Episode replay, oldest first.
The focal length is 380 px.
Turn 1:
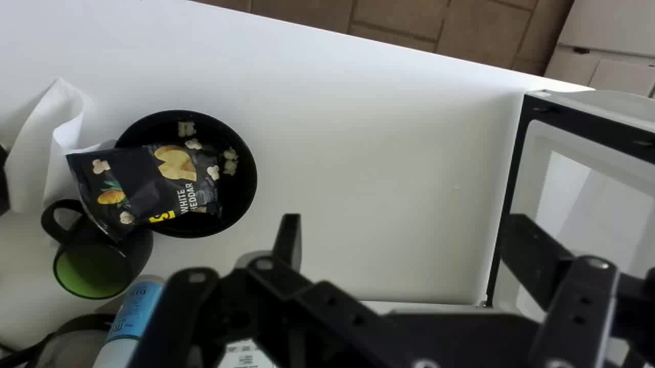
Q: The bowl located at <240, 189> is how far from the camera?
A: About 21.2 inches
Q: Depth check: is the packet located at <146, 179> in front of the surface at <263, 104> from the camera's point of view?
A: Yep
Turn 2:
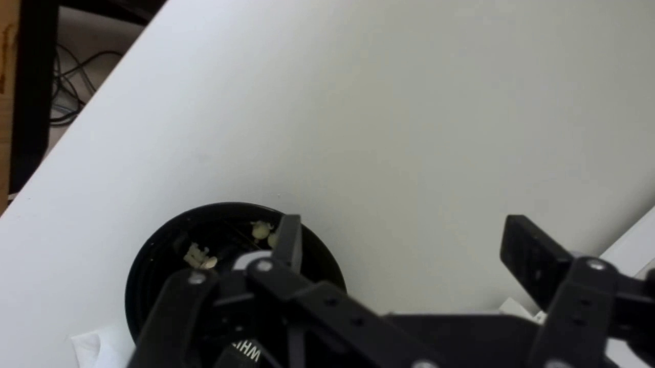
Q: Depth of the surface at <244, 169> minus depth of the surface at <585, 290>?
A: About 9.7 inches
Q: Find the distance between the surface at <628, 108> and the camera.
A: About 13.2 inches
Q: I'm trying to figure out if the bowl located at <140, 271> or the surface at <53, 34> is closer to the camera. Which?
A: The bowl located at <140, 271>
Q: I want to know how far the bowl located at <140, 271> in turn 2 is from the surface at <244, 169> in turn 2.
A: About 4.7 inches
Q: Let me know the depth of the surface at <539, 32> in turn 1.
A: About 58.4 inches
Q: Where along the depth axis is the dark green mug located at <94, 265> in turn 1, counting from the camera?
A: About 18.0 inches
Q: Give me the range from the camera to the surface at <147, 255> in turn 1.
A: About 21.1 inches
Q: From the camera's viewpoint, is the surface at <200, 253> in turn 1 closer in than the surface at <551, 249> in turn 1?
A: Nope
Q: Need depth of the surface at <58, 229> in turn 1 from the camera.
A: About 18.0 inches
